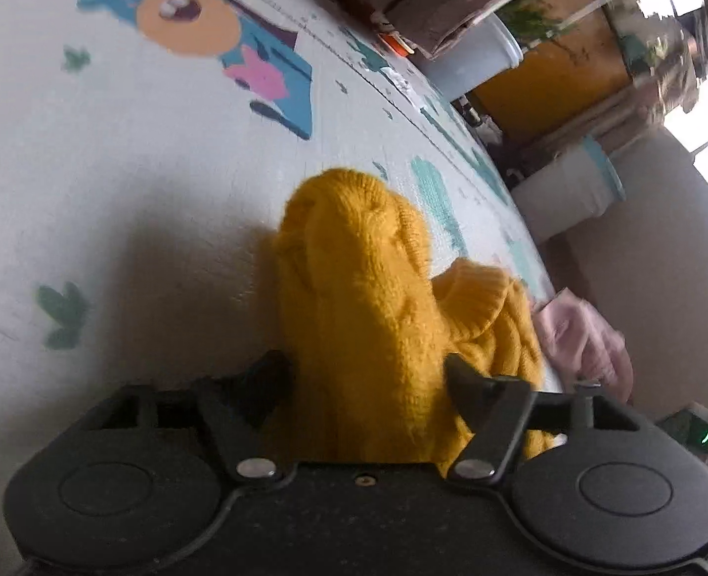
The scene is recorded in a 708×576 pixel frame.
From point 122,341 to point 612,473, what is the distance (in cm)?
14.2

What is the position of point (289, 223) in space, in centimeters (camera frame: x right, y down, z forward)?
(-2.6, -2.6, 14.6)

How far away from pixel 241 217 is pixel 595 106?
2.029m

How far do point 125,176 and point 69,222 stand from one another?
1.51 inches

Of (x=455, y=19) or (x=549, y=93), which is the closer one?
(x=455, y=19)

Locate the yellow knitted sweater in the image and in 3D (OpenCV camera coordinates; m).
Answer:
[358,302], at (0.001, 0.004, 0.112)

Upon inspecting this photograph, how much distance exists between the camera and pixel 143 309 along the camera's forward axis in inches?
4.76

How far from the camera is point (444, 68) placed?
110.5cm

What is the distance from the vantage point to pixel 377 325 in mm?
108

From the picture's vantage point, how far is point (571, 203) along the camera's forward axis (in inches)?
49.96

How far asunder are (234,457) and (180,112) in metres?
0.194

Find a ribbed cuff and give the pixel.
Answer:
(472,297)

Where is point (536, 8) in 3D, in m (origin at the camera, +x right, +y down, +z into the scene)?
(0.734, -1.129, 1.028)

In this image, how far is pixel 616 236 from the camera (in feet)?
4.619

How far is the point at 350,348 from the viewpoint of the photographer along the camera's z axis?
0.359 feet

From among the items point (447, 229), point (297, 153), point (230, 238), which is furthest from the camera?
point (447, 229)

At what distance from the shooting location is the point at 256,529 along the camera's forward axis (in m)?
0.046

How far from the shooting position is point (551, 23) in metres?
1.042

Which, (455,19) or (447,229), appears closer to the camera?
(447,229)
